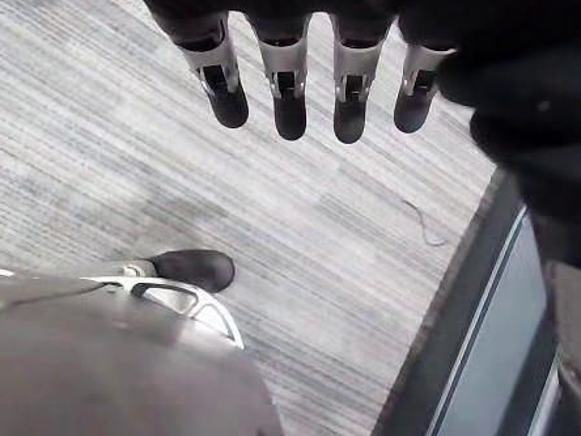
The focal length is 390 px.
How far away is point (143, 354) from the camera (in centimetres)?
16.2

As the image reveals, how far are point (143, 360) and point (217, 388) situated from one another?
0.030 meters

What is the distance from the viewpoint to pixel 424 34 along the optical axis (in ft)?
0.220

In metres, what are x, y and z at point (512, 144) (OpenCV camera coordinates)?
(0.037, -0.012, 0.063)

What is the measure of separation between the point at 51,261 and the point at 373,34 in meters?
0.533

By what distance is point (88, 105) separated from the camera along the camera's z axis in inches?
21.52

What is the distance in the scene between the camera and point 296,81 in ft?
0.529

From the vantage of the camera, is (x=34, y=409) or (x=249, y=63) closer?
(x=34, y=409)

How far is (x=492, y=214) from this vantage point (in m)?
0.642

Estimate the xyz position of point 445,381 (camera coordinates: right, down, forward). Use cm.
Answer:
(22.6, 23.8, 55.2)

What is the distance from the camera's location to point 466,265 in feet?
2.094

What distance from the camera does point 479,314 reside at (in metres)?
0.550

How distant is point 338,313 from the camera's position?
0.603 metres

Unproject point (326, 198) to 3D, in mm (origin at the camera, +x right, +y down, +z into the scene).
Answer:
(57, -30, 609)

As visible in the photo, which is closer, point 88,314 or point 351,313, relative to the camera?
point 88,314

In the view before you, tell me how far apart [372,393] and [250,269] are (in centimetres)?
27.1

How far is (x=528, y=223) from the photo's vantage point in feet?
1.844

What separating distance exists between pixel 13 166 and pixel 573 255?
0.605 metres

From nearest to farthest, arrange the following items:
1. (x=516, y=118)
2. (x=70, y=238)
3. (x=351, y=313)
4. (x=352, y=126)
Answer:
(x=516, y=118)
(x=352, y=126)
(x=70, y=238)
(x=351, y=313)

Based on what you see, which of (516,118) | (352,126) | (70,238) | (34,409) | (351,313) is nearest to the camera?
(516,118)

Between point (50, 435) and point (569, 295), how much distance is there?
0.124 metres

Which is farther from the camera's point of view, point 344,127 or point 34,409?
point 344,127

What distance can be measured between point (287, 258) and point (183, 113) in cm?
24.9
